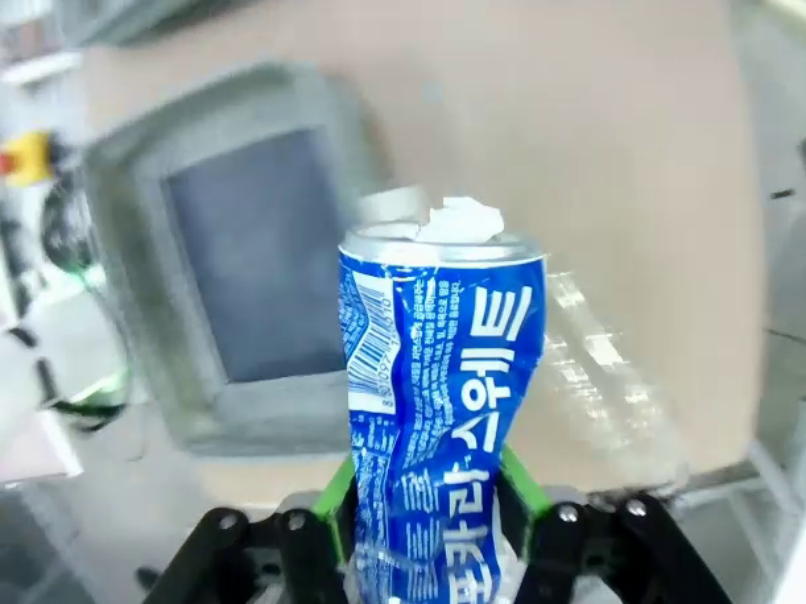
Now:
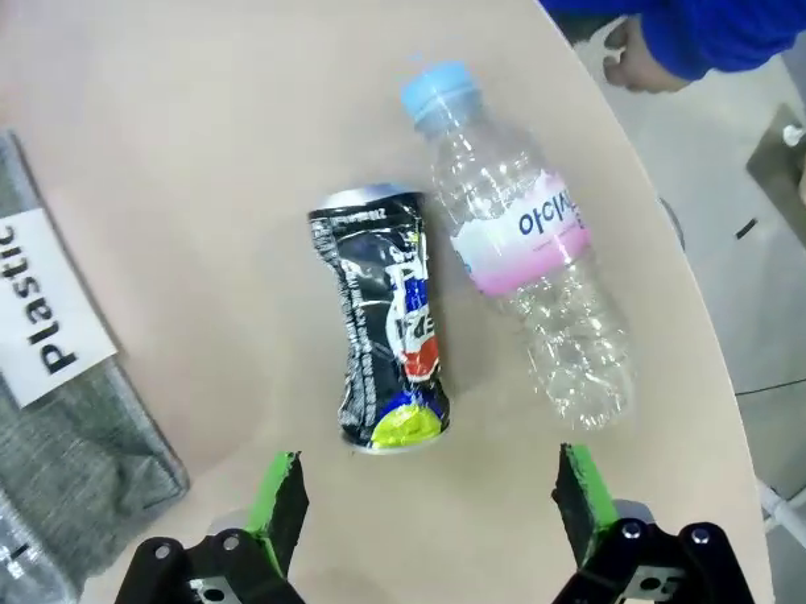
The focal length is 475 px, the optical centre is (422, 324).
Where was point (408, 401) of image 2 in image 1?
out of view
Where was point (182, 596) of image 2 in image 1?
on the gripper
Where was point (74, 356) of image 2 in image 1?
out of view
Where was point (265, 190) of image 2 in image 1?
out of view
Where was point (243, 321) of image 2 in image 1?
out of view
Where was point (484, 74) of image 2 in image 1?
out of view
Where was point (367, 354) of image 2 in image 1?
out of view
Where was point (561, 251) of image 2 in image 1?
out of view
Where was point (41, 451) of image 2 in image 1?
out of view
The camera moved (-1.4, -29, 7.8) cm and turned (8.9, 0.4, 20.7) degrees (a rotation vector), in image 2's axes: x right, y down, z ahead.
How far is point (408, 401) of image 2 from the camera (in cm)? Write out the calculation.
Match in image 1: out of view, so can't triangulate
Depth ≈ 19.5 cm
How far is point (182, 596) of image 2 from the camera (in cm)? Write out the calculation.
Match in image 1: it moves with the camera, so can't triangulate
Depth ≈ 7.8 cm
